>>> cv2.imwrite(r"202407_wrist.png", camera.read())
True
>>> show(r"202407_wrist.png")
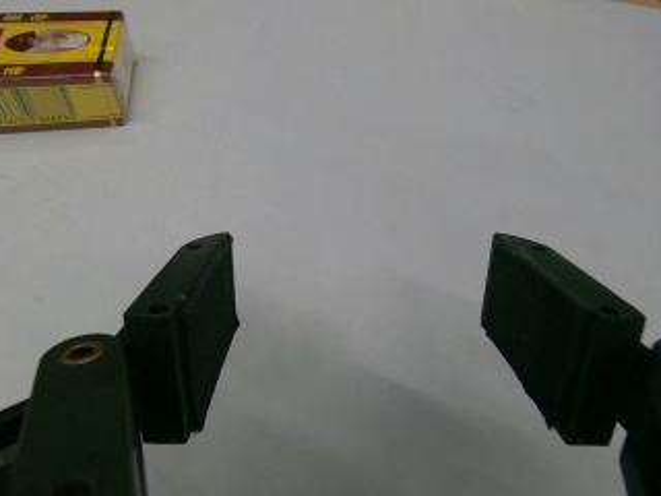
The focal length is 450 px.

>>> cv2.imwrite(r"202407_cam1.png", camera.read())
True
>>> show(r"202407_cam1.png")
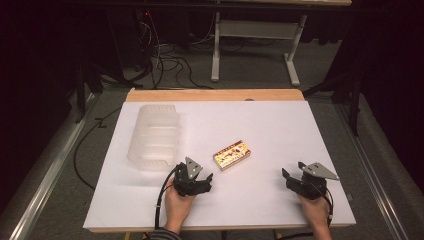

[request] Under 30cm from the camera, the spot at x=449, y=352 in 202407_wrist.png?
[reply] Yes
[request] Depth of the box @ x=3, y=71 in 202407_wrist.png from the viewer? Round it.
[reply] 17cm
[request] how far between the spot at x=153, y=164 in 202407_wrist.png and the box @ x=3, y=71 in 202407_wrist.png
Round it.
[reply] 7cm
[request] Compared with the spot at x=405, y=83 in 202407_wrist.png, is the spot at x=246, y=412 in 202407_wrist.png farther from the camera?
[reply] No
